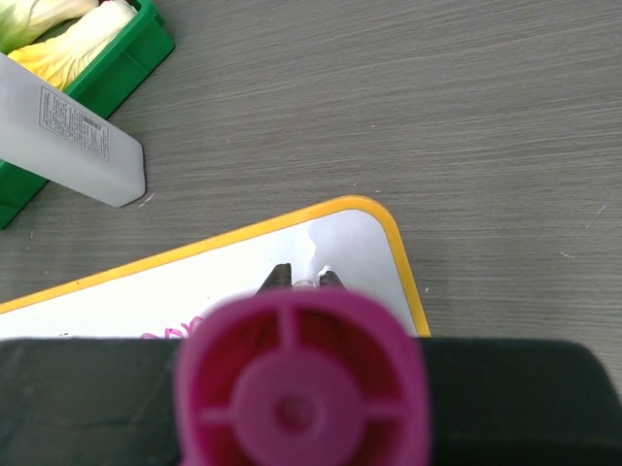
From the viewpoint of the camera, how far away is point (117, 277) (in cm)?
20.3

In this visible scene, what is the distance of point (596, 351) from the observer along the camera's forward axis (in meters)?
0.233

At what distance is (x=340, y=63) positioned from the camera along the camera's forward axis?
369mm

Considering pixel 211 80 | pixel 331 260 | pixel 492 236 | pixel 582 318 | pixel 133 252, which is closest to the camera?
pixel 331 260

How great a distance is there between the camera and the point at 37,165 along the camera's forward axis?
0.330 m

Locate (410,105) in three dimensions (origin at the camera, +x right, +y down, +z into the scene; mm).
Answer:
(85, -110, 329)

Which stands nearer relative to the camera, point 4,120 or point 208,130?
point 4,120

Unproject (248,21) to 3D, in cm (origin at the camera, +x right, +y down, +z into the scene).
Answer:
(-7.4, -24.4, 43.6)

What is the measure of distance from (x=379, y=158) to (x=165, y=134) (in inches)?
10.02

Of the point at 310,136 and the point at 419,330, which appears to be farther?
the point at 310,136

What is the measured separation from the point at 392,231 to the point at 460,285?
13.6 centimetres

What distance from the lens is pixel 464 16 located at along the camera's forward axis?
1.096 ft

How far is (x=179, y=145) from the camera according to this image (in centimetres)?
42.0

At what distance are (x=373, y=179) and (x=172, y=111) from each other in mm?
263

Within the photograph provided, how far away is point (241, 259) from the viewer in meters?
0.182

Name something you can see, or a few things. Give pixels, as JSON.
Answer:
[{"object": "pink marker", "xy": [295, 388]}]

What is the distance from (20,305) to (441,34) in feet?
1.248

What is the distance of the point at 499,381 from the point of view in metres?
0.044
